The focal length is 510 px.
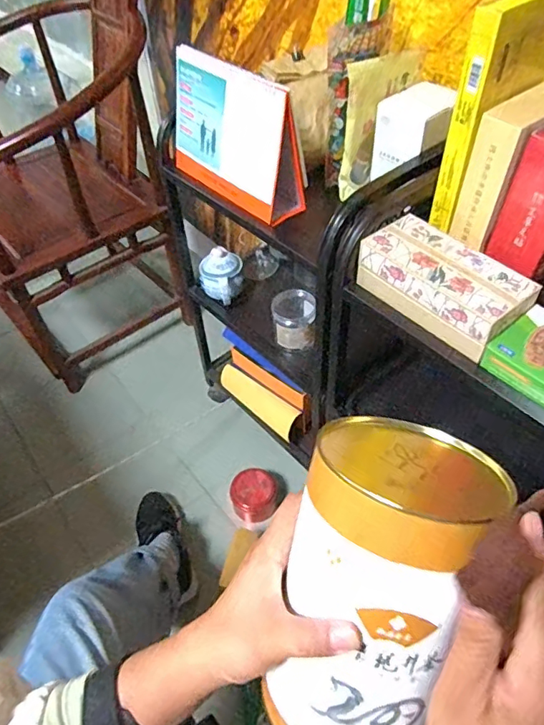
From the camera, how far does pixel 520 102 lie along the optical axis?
57.5 cm

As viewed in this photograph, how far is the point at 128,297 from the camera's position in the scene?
5.519 ft

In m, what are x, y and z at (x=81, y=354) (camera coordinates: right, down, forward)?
(-0.539, -0.023, 1.443)

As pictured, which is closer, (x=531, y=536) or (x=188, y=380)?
(x=531, y=536)

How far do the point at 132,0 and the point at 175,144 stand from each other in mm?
530

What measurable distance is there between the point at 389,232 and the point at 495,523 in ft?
1.53

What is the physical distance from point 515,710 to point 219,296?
0.89m

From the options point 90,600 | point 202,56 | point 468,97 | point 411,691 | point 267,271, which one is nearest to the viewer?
point 411,691

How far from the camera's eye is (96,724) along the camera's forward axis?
0.31 m

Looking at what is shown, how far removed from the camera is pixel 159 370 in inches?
59.09

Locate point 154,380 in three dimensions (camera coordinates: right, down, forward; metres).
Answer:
(-0.344, 0.051, 1.486)

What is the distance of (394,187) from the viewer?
2.207ft

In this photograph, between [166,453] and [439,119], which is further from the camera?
[166,453]

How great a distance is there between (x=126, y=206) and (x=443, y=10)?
79.1cm

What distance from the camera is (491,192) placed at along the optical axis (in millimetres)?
615

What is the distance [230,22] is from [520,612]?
1.27 metres

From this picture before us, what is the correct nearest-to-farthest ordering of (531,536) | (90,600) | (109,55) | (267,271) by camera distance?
(531,536) < (90,600) < (267,271) < (109,55)

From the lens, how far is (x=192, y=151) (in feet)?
2.80

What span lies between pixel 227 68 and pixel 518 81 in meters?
0.38

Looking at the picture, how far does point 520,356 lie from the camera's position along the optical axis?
0.55m

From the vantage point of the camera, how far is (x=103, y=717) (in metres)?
0.31

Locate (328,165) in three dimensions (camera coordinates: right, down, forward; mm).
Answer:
(93, -328, 847)
